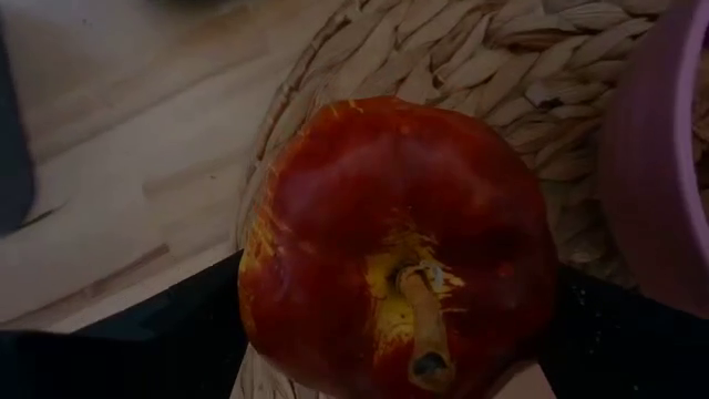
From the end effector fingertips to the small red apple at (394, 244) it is 4.3 cm.
